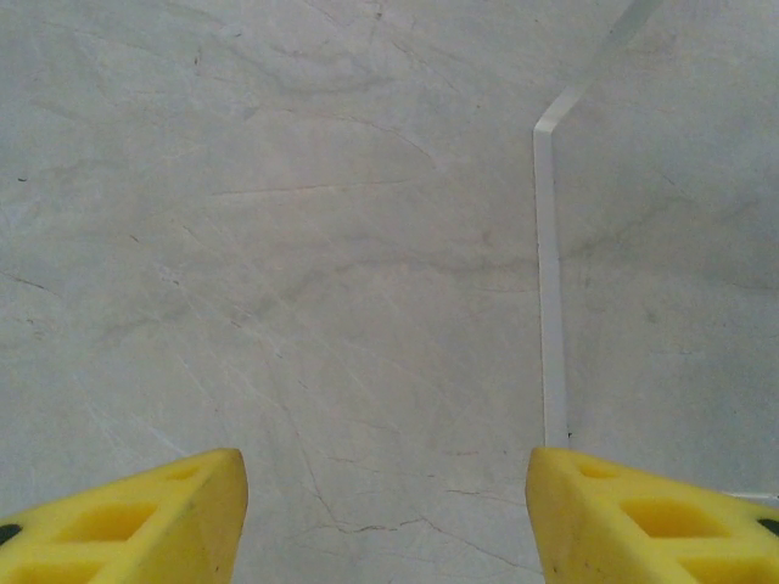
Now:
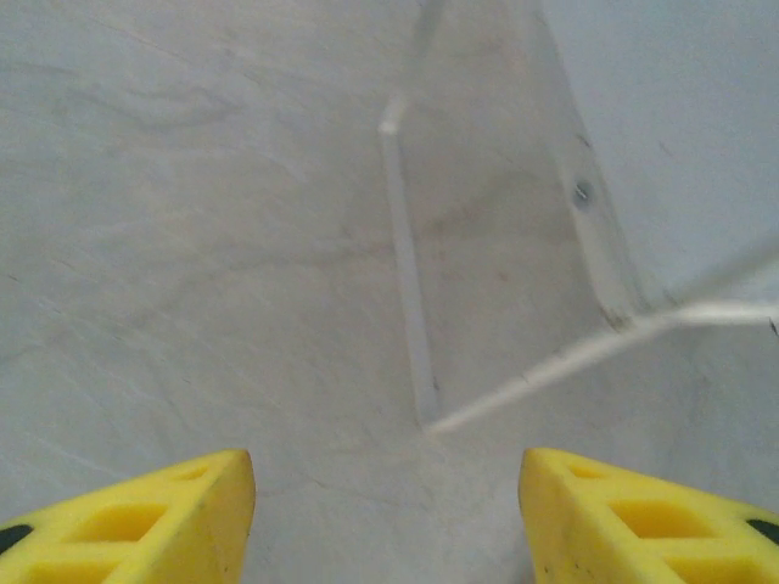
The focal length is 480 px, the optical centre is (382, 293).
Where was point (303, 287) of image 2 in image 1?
[436, 296]
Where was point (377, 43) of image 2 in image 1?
[538, 25]
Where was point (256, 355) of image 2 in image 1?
[378, 367]
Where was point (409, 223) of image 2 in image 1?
[556, 239]
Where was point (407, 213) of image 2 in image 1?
[554, 227]
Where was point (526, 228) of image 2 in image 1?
[682, 263]
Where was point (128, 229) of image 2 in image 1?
[257, 201]
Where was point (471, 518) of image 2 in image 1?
out of view
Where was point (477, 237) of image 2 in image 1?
[628, 267]
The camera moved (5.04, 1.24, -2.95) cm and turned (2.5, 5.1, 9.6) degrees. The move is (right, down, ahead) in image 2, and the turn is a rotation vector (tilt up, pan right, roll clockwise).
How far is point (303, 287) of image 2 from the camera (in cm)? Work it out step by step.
Match in image 1: (436, 296)
Lens distortion: small
Without the rotation = (436, 296) rotated by (-2.5, -5.1, -9.6) degrees = (395, 311)
Shift in x = 395 - 303 = 92 px
Pixels from centre = 395 - 382 = 13 px
Depth = (focal length * move right - pixels from centre * move ahead) / shift = (480 * 5.04 - 13 * (-2.95)) / 92 = (2419.2 - (-38.35)) / 92 = 2457.55 / 92 = 26.7 cm
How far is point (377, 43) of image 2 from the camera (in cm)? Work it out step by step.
Match in image 1: (538, 25)
Lens distortion: small
Without the rotation = (538, 25) rotated by (-2.5, -5.1, -9.6) degrees = (446, 39)
Shift in x = 446 - 377 = 69 px
Pixels from centre = 446 - 382 = 64 px
Depth = (focal length * move right - pixels from centre * move ahead) / shift = (480 * 5.04 - 64 * (-2.95)) / 69 = (2419.2 - (-188.8)) / 69 = 2608 / 69 = 37.8 cm
